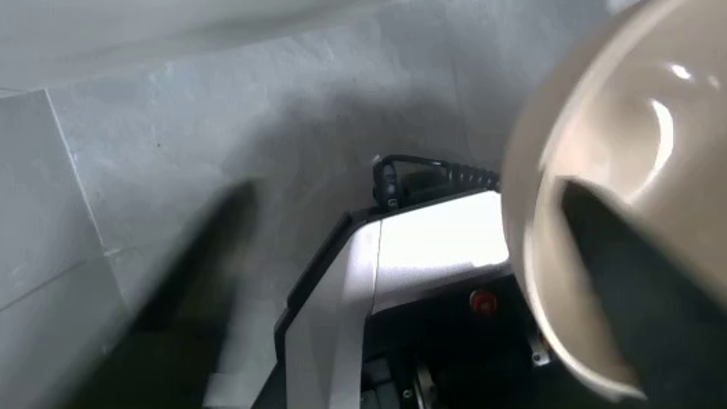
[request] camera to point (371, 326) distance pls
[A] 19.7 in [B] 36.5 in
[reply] A
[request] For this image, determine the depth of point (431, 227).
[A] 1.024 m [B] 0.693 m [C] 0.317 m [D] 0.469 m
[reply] D
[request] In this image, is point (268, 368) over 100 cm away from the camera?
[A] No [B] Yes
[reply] A
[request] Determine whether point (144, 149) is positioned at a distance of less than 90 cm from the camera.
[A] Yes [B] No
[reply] A
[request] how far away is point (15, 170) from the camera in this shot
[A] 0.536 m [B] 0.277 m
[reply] A
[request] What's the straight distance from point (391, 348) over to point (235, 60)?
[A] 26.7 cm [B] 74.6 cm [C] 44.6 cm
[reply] C
